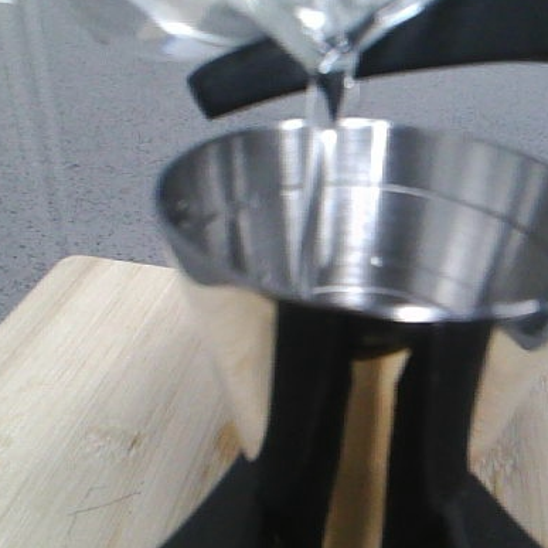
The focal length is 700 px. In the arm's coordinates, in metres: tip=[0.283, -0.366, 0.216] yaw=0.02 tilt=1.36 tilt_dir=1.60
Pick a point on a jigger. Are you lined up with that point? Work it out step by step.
Jigger: at (384, 288)
Going straight down, the gripper lands at: (346, 471)
Gap right in the picture ≈ 0.003 m
Gap up in the picture ≈ 0.000 m
Picture right, in the arm's axes = (cos(yaw), sin(yaw)) = (cos(0.02), sin(0.02)) = (1.000, 0.020)
Picture up, in the arm's axes = (-sin(yaw), cos(yaw)) = (-0.020, 1.000)
Move = gap right × picture right + gap up × picture up = 0.003 × (1.000, 0.020) + 0.000 × (-0.020, 1.000) = (0.003, 0.000) m
Goal = tip + move = (0.283, -0.366) + (0.003, 0.000) = (0.286, -0.366) m
Distance to move = √(0.003² + 0.000²) = 0.003 m
Lined up (within 0.02 m)? 0.003 < 0.02, so yes
